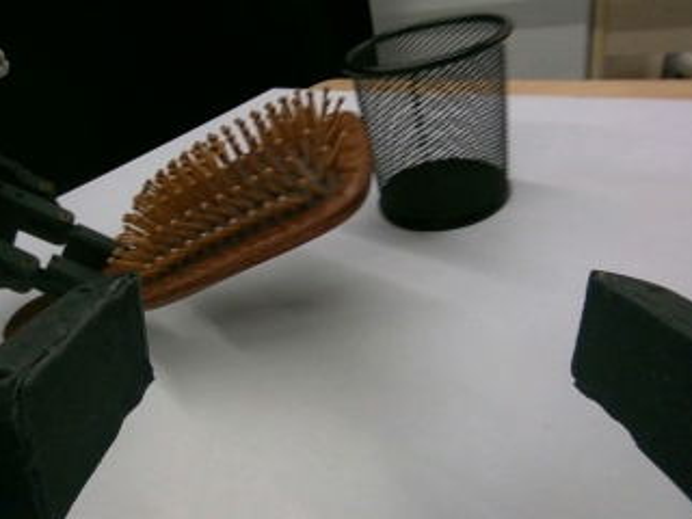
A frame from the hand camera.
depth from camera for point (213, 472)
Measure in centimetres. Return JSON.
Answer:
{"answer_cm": 17.8}
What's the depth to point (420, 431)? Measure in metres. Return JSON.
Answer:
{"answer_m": 0.174}
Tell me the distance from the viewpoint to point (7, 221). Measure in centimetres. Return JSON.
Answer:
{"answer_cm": 23.5}
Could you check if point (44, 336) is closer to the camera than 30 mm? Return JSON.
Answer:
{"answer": false}
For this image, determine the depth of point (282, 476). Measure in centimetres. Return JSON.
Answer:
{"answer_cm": 17.0}
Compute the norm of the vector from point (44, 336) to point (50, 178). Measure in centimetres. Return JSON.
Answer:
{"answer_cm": 138.7}
